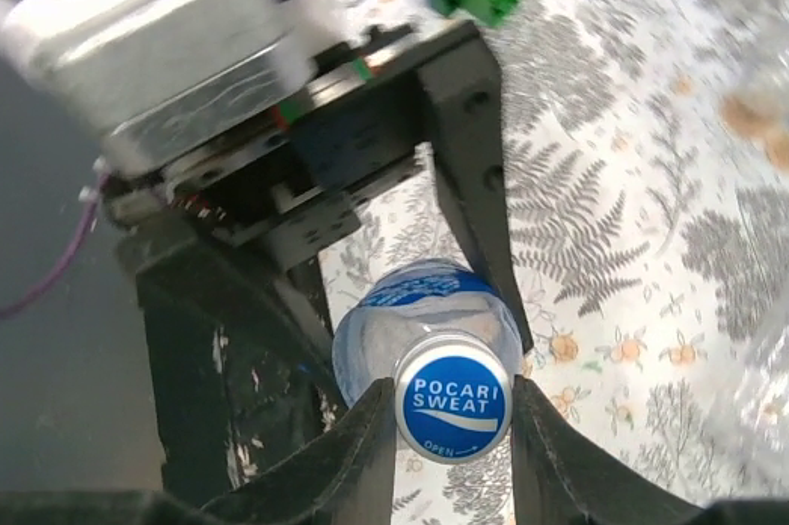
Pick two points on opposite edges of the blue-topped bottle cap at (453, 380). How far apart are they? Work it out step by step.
True span ≈ 3.1 cm
Edge pixels: (453, 332), (453, 463)
Span in pixels = 463 − 332 = 131 px
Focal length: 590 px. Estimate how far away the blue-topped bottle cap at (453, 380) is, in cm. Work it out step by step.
Depth = focal length × true span / span in pixels = 590 × 3.1 / 131 = 14.0 cm
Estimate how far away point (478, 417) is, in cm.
14.0
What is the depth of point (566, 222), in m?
0.43
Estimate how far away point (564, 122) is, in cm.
45.0
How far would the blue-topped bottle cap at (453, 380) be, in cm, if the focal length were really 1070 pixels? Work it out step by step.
Depth = focal length × true span / span in pixels = 1070 × 3.1 / 131 = 25.3 cm
